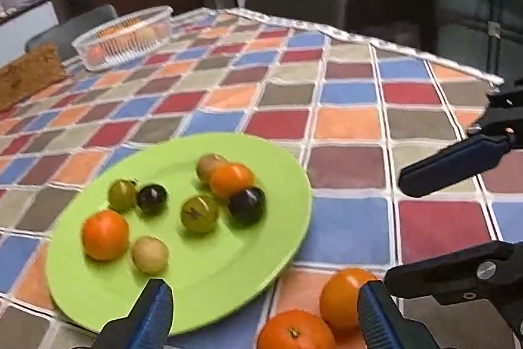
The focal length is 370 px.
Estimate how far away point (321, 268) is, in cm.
23.6
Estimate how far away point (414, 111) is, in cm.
37.1
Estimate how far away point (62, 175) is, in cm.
40.3
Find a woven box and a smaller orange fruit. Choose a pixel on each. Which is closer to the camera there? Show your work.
Woven box: at (38, 68), depth ≈ 74.9 cm
Smaller orange fruit: at (231, 176), depth ≈ 28.3 cm
Depths: 28.3 < 74.9
Closer to the camera: smaller orange fruit
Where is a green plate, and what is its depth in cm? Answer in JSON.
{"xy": [214, 272], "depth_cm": 24.3}
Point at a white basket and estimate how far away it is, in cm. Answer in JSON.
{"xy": [131, 36], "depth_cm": 72.2}
